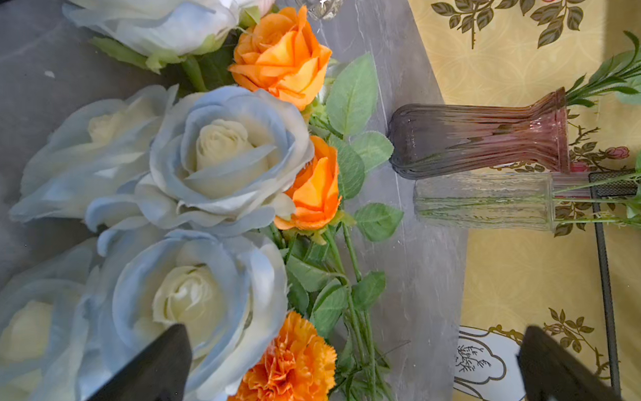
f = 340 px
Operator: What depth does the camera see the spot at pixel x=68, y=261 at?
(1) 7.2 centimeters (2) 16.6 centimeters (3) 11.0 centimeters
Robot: (2) 16.6 centimeters
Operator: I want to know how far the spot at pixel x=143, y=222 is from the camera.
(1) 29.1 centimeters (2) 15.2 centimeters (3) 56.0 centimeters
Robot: (2) 15.2 centimeters
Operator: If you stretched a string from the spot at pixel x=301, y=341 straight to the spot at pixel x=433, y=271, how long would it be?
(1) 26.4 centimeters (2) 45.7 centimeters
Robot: (2) 45.7 centimeters
